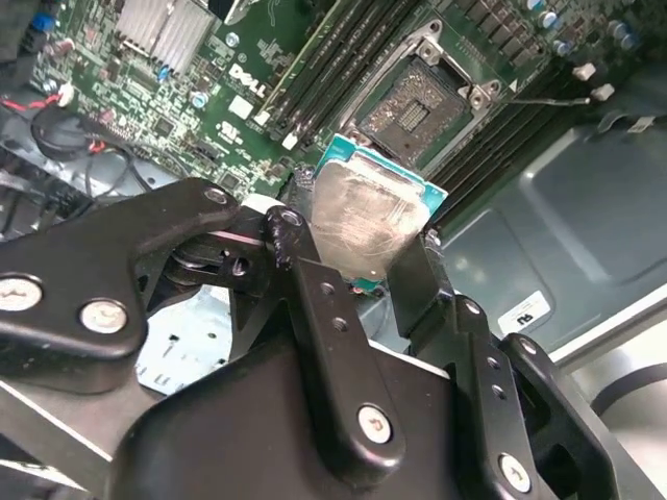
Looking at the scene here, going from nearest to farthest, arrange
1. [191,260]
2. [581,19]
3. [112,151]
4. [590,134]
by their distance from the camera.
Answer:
[191,260]
[581,19]
[590,134]
[112,151]

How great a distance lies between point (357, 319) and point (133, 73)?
26.1 centimetres

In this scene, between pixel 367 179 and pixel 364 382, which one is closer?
pixel 364 382

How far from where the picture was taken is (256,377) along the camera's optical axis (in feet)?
0.222

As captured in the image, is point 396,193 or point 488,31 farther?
point 488,31

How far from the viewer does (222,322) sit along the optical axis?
28.3 centimetres

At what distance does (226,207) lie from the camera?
10.3 centimetres

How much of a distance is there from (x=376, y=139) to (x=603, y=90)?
0.467ft

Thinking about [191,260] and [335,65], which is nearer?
[191,260]

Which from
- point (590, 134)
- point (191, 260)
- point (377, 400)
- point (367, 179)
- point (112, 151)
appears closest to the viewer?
point (377, 400)

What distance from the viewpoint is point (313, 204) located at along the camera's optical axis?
0.464 ft

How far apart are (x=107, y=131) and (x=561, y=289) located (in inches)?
12.10

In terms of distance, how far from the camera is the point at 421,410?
78mm

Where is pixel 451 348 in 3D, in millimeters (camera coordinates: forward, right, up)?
(102, 30, -25)

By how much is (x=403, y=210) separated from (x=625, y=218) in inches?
6.04

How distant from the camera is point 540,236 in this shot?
0.258m

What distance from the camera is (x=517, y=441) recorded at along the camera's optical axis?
74 millimetres

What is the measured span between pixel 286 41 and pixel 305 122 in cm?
5.1

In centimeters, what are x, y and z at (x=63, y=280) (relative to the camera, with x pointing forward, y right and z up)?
(6.2, -4.1, -0.5)

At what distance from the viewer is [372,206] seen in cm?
14.2

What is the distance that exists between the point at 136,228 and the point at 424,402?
0.216 ft

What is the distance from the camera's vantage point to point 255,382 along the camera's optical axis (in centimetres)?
6.7

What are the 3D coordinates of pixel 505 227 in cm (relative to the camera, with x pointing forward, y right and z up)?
(28.8, 12.2, 1.4)
